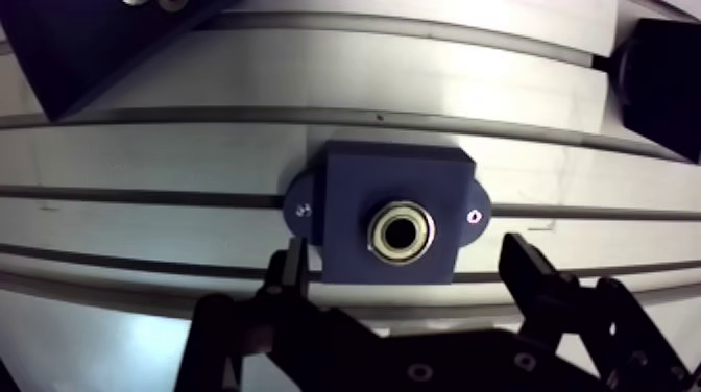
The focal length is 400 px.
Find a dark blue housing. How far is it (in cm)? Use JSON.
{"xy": [351, 188], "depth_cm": 19.5}
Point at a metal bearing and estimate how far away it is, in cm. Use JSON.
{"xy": [403, 231], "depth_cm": 19.9}
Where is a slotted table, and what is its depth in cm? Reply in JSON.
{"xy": [155, 146], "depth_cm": 20.9}
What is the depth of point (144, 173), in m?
0.216
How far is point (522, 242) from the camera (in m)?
0.152
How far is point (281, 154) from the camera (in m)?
0.214
